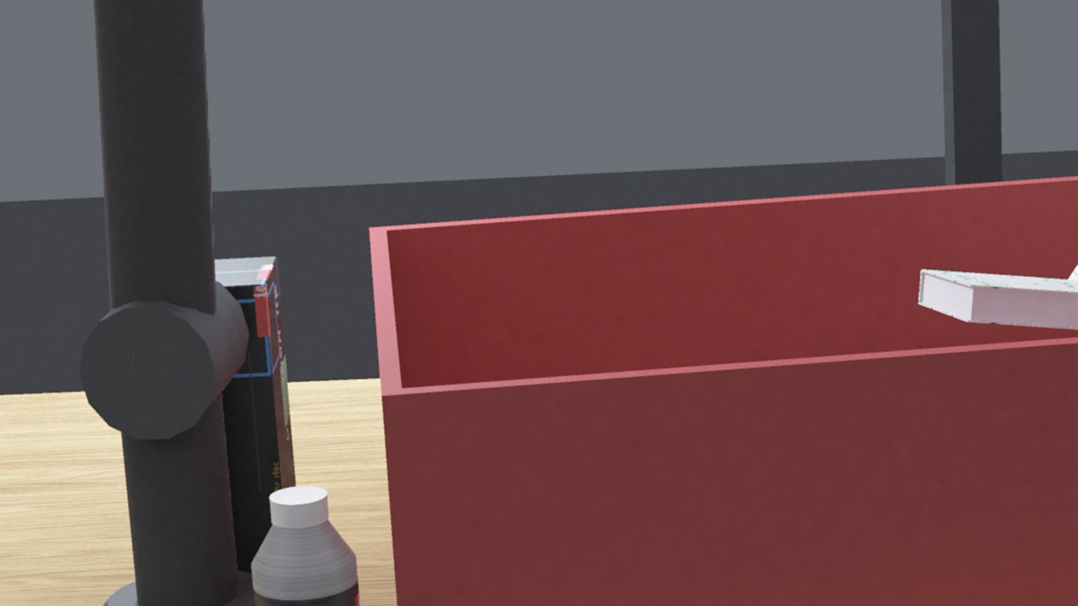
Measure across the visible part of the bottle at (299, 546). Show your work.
Physical span ≈ 4.5 cm
Opposite edges: (261, 546), (348, 546)
Apparent span = 348 - 261 = 87 px
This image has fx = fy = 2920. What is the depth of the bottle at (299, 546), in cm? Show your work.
Distance = focal length · physical span / apparent span = 2920 · 4.5 / 87 = 151.0 cm
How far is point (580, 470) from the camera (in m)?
1.522
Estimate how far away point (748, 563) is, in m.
1.541
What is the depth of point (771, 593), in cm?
154.6
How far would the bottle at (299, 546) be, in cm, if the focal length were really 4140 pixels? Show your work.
Distance = focal length · physical span / apparent span = 4140 · 4.5 / 87 = 214.1 cm
